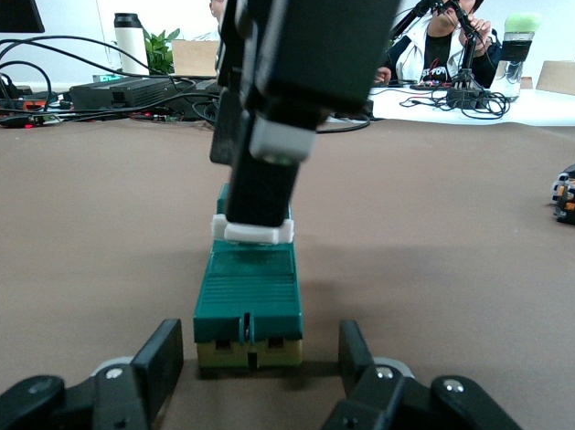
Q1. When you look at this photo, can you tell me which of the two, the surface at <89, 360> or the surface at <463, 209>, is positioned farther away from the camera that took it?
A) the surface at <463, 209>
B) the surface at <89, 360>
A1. A

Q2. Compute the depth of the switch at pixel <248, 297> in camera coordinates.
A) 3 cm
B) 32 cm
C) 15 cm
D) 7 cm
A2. C

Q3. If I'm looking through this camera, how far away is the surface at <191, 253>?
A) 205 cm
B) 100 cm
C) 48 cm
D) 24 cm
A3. D

